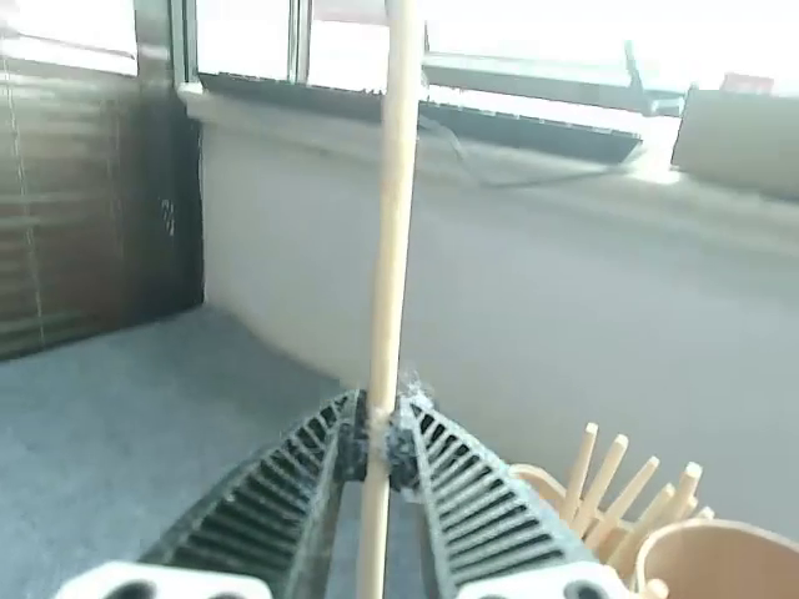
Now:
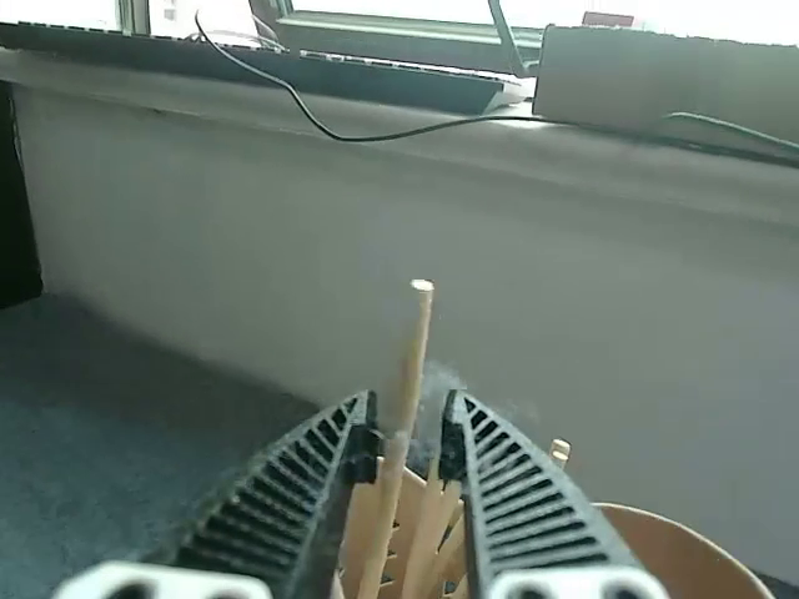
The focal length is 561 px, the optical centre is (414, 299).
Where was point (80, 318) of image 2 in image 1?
[235, 323]
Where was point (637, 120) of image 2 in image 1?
[776, 179]
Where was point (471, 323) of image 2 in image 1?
[594, 356]
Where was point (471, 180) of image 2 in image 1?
[606, 224]
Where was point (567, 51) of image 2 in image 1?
[711, 116]
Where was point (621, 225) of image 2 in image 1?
[753, 274]
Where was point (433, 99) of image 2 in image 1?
[578, 151]
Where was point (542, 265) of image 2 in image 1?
[671, 306]
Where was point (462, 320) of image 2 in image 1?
[586, 351]
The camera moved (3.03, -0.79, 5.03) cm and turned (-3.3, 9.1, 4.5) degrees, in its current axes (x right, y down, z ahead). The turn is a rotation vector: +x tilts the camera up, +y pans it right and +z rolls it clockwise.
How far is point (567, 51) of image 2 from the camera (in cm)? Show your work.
In image 1: (711, 116)
Lens distortion: small
Without the rotation = (711, 116) rotated by (3.3, -9.1, -4.5) degrees = (594, 74)
Shift in x = 594 - 567 = 27 px
Pixels from centre = 594 - 414 = 180 px
Depth = (focal length × move right - pixels from centre × move ahead) / shift = (561 × 3.03 - 180 × 5.03) / 27 = (1699.83 - 905.4) / 27 = 794.43 / 27 = 29.4 cm
